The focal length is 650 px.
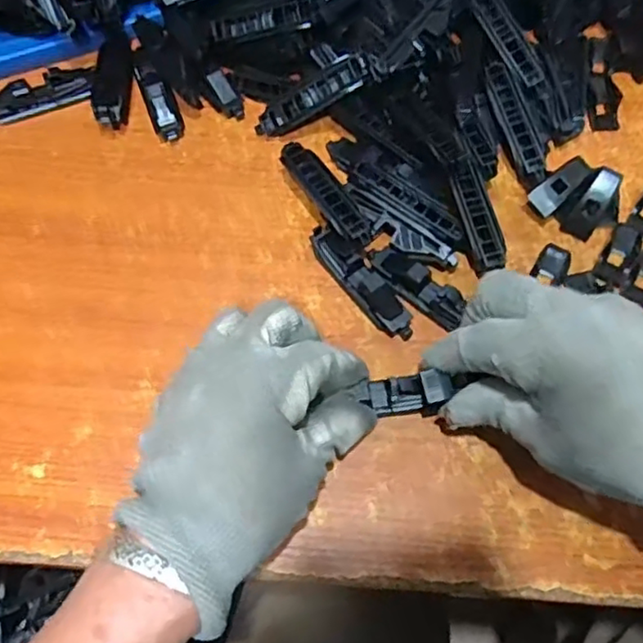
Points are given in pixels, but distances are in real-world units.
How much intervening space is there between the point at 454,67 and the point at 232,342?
0.763ft

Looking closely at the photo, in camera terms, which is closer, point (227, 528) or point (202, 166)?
point (227, 528)

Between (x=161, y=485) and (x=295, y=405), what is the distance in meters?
0.065

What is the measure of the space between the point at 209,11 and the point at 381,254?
202 mm

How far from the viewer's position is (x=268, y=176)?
1.337ft

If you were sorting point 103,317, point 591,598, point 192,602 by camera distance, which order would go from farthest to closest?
point 103,317 > point 591,598 > point 192,602

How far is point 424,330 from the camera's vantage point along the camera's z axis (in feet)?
1.190

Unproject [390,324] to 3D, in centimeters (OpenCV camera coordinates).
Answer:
(3.8, 0.2, 35.6)

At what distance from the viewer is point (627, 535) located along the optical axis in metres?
0.320

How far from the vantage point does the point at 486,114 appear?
40.5 centimetres

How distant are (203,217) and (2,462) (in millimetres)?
176

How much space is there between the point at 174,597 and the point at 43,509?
0.108m

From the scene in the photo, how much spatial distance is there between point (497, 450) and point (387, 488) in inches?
2.43

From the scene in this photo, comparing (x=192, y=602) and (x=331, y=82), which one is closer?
(x=192, y=602)

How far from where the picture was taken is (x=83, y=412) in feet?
1.120

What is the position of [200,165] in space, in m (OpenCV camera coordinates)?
(-0.077, -0.099, 0.411)

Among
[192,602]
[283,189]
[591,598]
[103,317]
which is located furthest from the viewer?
[283,189]

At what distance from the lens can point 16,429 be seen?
0.337m

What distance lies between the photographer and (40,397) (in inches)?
13.56

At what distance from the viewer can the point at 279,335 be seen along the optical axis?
1.007 ft

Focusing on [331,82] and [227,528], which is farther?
[331,82]

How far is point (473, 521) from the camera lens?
31.9 cm

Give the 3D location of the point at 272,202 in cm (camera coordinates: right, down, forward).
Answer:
(-3.0, -7.4, 40.0)
